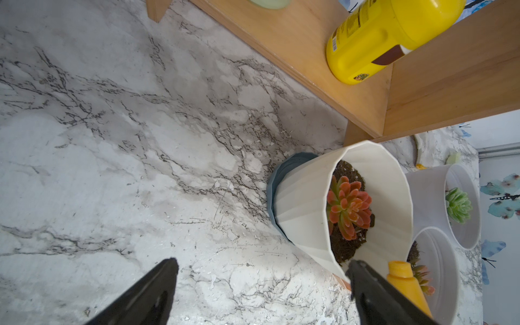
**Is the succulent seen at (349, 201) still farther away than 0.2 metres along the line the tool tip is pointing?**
no

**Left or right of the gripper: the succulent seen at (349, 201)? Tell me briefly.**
It's right for the succulent seen at (349, 201).

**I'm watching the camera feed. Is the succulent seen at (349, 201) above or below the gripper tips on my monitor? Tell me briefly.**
The succulent seen at (349, 201) appears above the gripper tips in the picture.

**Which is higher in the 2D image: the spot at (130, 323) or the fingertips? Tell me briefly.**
The fingertips are higher in the 2D image.

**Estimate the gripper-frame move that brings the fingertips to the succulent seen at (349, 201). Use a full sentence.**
The gripper should go 0.093 metres to the right, 0.032 metres down and 0.096 metres forward.

